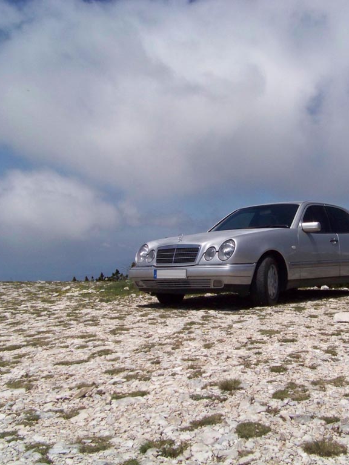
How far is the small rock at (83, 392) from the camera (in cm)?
386.1
